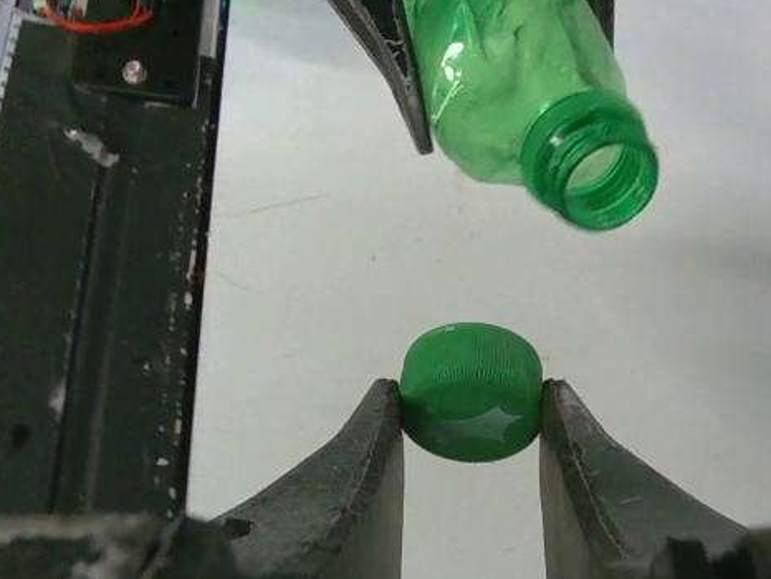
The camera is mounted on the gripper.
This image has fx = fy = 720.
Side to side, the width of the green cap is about 2.6 cm.
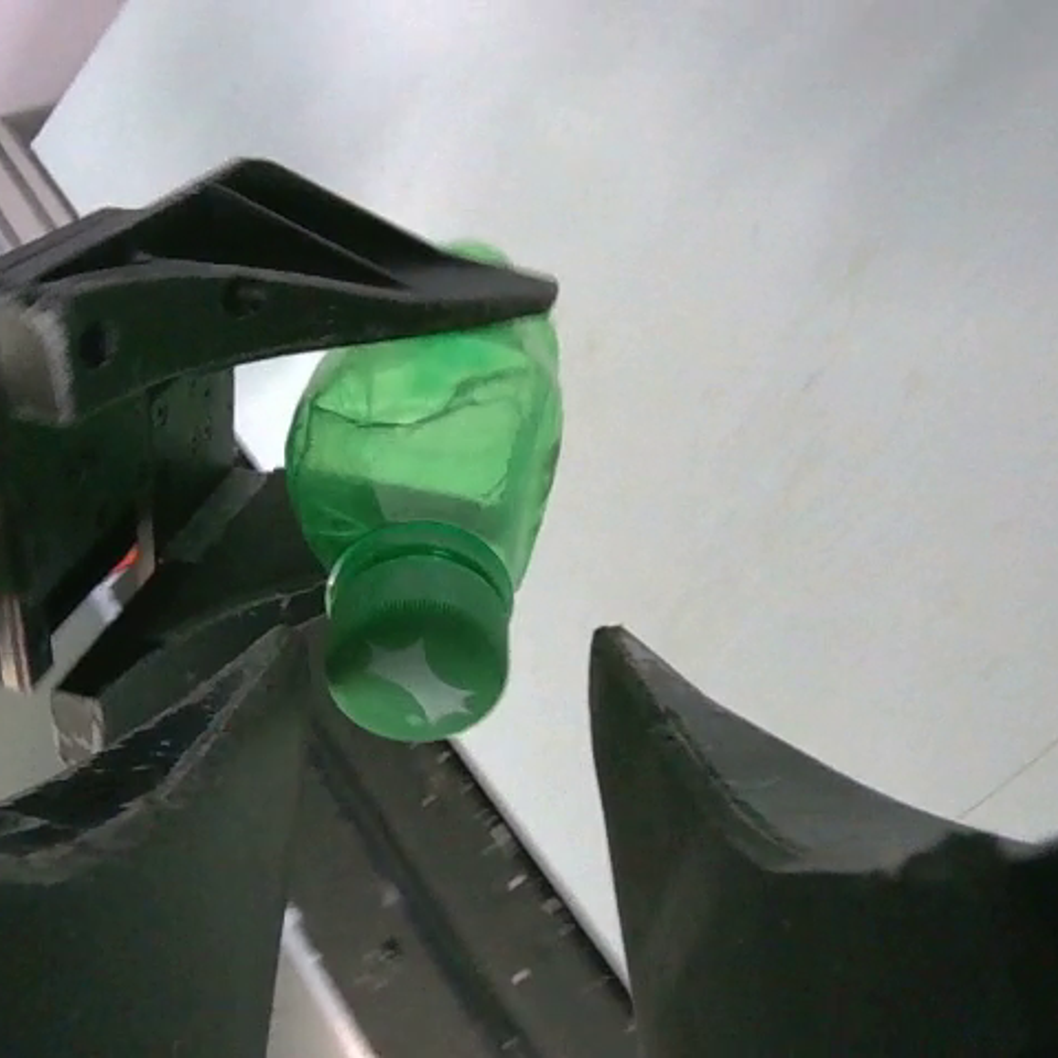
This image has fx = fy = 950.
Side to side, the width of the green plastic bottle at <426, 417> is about 4.5 cm.
